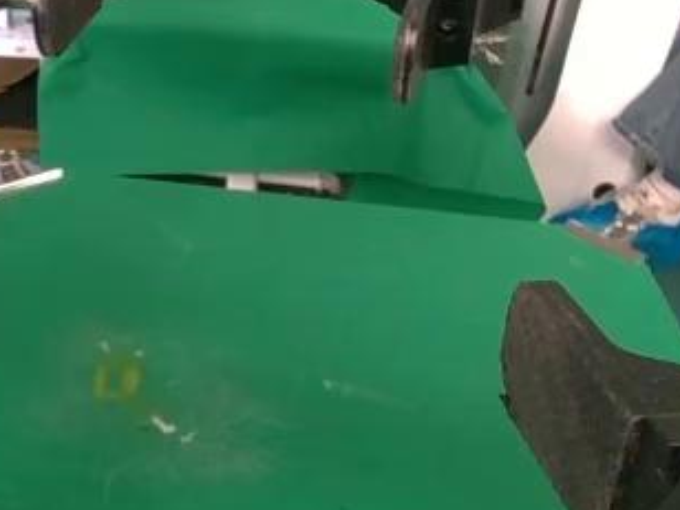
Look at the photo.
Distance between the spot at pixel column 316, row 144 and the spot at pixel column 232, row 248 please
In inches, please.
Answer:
Around 25.3 inches.
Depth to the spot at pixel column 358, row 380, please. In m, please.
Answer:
Approximately 0.726 meters.
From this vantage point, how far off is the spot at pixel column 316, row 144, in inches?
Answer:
I'd say 57.6 inches.
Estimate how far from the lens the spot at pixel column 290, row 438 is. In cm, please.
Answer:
I'd estimate 66.3 centimeters.
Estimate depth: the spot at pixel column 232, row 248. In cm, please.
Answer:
Close to 84.3 centimeters.
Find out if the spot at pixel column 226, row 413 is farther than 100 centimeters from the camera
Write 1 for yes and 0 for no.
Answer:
0
